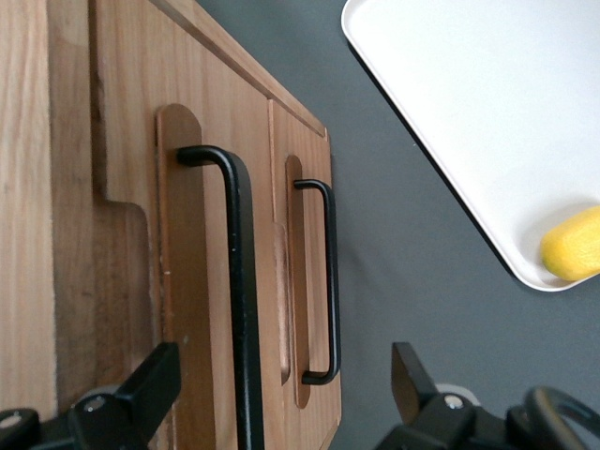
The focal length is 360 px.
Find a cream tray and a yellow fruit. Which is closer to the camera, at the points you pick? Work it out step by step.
Cream tray: pixel (450, 112), depth: about 37.8 cm
Yellow fruit: pixel (572, 247), depth: about 30.6 cm
Compare the depths: 30.6 < 37.8
Closer to the camera: yellow fruit
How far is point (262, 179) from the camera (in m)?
0.25
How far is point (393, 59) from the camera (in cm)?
39.7
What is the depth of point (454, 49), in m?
0.38
